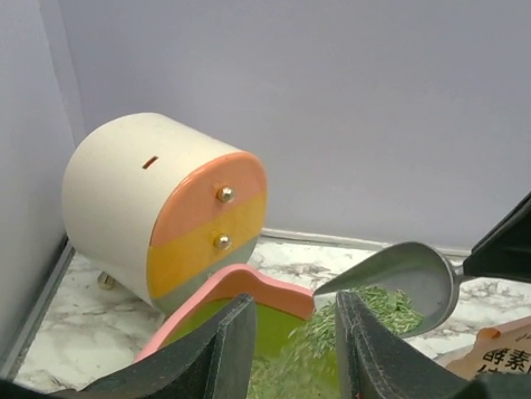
the scoop seen at (409, 267) side relative to gripper (left/right) - right
camera depth of the scoop seen at (409, 267) - 0.37 m
